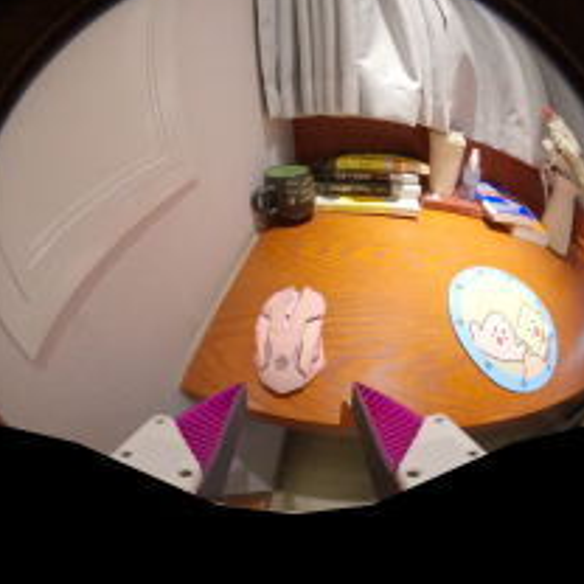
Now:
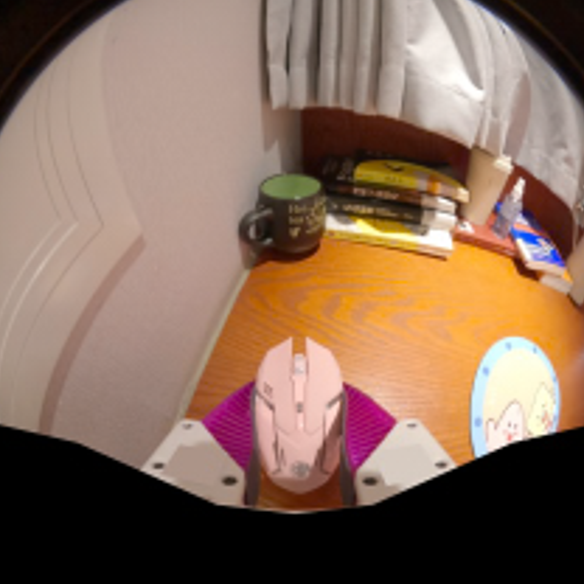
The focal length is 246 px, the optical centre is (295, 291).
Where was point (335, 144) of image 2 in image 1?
[321, 147]
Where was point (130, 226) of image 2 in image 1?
[192, 169]
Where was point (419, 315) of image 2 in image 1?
[393, 252]
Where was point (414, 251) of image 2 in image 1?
[387, 214]
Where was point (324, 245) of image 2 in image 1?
[316, 217]
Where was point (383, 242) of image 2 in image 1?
[362, 210]
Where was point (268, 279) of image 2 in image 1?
[274, 238]
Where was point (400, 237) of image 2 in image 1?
[374, 204]
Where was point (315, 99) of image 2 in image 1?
[301, 110]
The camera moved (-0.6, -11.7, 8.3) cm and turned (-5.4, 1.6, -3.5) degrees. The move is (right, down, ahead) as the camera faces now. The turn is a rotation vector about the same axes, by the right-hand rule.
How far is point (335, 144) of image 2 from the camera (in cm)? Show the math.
Same point in image 1: (321, 147)
Lens distortion: too large to triangulate
Estimated depth ≈ 45.0 cm
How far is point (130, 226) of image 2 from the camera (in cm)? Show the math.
Same point in image 1: (192, 169)
Lens distortion: too large to triangulate
Estimated depth ≈ 12.3 cm
